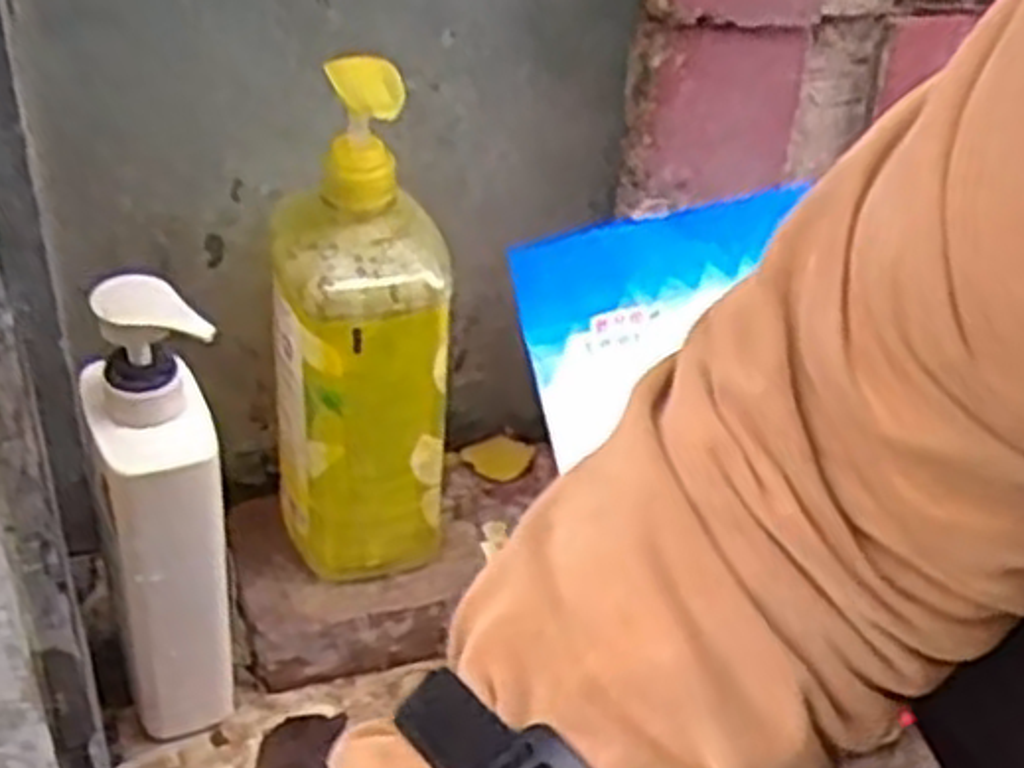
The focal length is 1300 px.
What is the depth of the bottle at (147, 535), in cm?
62.1
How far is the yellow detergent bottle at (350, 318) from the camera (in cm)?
64.8
